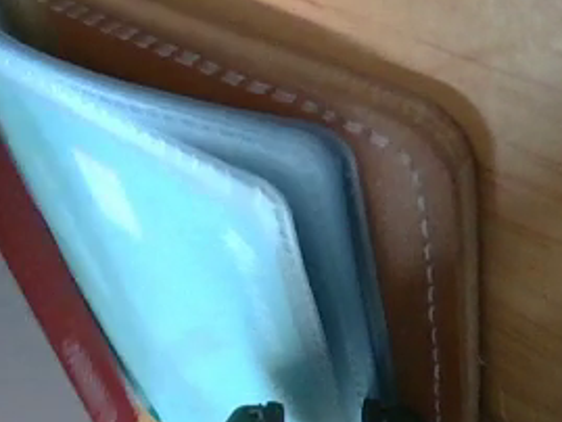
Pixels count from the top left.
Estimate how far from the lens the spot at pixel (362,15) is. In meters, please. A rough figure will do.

0.06

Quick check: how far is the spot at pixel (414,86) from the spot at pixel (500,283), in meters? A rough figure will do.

0.02

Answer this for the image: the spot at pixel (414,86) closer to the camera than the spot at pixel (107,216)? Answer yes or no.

yes

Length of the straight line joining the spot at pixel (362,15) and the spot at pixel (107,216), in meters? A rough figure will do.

0.05

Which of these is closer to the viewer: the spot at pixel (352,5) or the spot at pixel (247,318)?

spot at pixel (352,5)

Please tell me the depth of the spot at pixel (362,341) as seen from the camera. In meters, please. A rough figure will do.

0.08

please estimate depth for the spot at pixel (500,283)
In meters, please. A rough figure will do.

0.07

